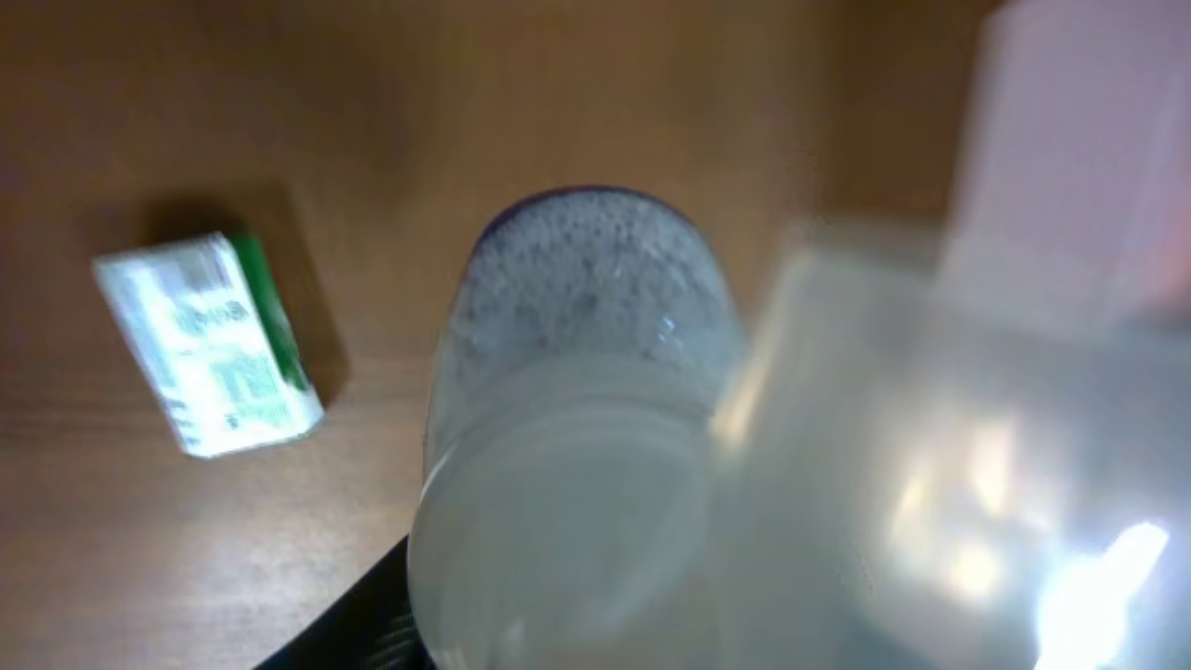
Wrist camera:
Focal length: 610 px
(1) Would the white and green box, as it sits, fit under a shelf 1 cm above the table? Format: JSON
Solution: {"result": false}
